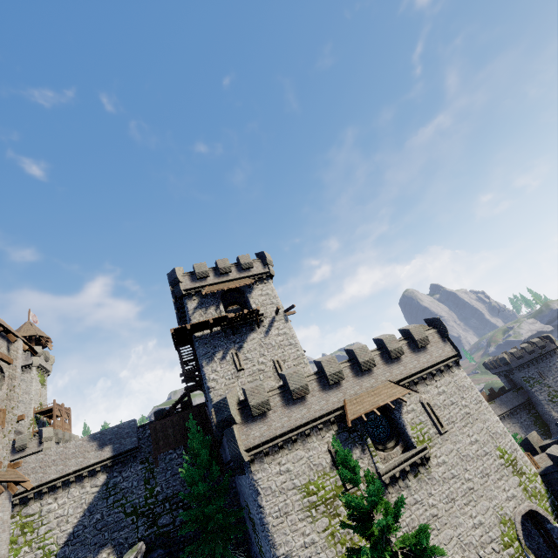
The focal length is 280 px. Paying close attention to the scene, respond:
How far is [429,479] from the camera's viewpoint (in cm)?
1870

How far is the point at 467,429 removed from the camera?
21141 millimetres

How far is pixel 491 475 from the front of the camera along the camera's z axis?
19578 mm

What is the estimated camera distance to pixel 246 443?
1752 cm

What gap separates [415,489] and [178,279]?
26089 mm

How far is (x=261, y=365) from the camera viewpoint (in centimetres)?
2639

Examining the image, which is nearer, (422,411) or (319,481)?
(319,481)

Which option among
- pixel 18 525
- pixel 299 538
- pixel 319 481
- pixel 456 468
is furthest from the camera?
pixel 18 525

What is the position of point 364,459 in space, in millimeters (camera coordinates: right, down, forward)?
(5680, 12029, 18641)

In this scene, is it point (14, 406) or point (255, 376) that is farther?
point (255, 376)

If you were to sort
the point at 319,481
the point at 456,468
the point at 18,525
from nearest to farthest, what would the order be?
the point at 319,481 < the point at 456,468 < the point at 18,525

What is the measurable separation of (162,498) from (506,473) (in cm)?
2809

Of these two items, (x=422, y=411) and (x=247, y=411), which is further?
(x=422, y=411)

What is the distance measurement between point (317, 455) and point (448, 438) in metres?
10.2

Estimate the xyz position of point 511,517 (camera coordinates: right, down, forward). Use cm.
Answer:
(1526, 1566, 1833)

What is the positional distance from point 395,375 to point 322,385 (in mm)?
6271

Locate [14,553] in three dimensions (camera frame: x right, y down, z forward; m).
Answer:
(-20.85, 21.61, 21.98)

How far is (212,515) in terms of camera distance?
20.8m

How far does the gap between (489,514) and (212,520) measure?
18711 millimetres

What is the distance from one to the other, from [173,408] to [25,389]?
35641mm

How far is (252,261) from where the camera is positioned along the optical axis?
3216 centimetres

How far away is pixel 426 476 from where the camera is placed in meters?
18.8

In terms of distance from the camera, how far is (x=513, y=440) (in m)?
21.4
